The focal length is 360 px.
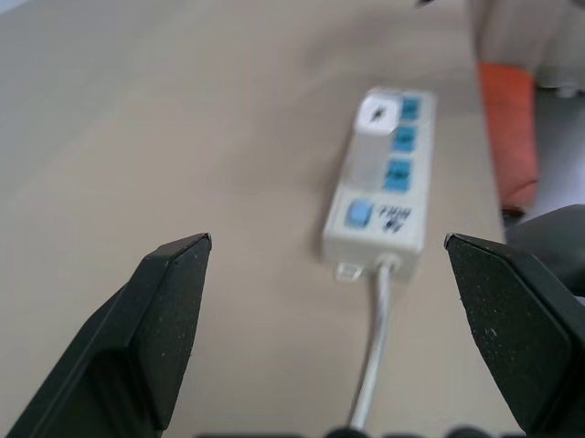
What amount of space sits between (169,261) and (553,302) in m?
0.07

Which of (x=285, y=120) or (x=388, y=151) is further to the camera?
(x=285, y=120)

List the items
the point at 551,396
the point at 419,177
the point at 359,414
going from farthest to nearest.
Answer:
the point at 419,177, the point at 359,414, the point at 551,396

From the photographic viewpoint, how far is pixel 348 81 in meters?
0.38

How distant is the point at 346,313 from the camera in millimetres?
208

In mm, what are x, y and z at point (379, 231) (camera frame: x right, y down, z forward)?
(49, 6, 203)

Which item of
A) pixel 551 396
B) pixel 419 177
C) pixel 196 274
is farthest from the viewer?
pixel 419 177

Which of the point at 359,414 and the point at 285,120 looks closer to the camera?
the point at 359,414

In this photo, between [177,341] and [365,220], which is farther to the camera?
[365,220]

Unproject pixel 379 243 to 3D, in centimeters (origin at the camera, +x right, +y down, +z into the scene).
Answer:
(4.9, 1.3, 20.2)

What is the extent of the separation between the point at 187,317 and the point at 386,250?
0.471ft

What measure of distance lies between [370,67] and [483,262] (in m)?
0.36

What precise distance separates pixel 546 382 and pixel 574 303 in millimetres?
15

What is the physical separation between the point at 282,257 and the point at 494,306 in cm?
16.6

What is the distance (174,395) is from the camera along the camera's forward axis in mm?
73

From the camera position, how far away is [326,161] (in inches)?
11.72

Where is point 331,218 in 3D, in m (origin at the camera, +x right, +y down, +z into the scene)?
(0.023, -0.001, 0.212)

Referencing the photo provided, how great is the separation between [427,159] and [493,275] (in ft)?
0.57

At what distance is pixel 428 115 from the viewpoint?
271mm

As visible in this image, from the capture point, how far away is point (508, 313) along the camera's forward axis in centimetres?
7.3

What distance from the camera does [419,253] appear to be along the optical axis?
0.20 meters

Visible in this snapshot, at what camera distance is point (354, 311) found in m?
0.21

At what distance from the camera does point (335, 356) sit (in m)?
0.19
